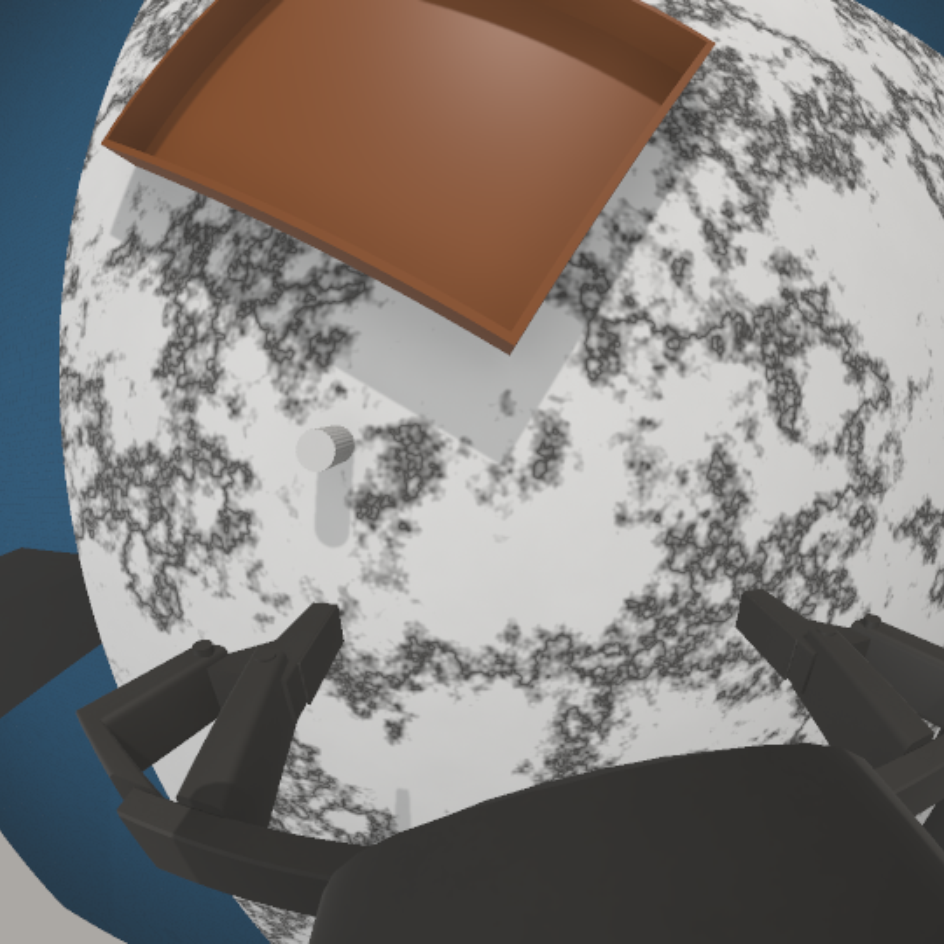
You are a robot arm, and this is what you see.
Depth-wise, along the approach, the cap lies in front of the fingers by 97 millimetres.
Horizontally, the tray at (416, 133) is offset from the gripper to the left.
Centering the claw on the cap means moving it 88 millimetres left and 30 millimetres up.
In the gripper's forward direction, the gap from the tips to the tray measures 133 millimetres.
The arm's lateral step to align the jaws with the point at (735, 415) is 119 millimetres right.
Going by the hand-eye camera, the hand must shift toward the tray up.
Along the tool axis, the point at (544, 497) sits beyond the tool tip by 129 millimetres.
